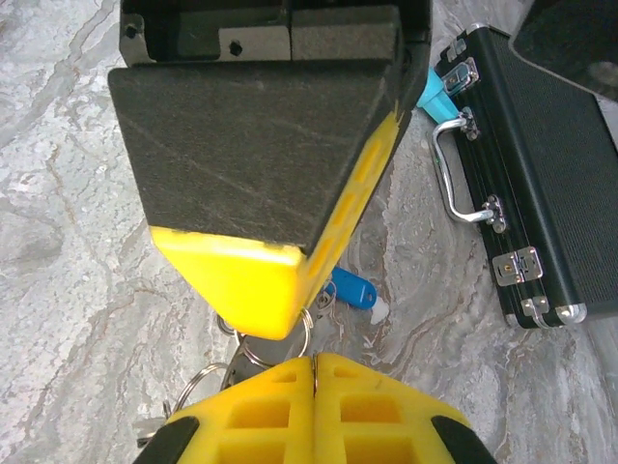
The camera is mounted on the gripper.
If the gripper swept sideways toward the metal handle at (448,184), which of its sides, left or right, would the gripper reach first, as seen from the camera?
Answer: left
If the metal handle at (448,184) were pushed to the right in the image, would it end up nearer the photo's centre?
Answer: no
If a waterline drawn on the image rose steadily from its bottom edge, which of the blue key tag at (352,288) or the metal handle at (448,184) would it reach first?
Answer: the blue key tag
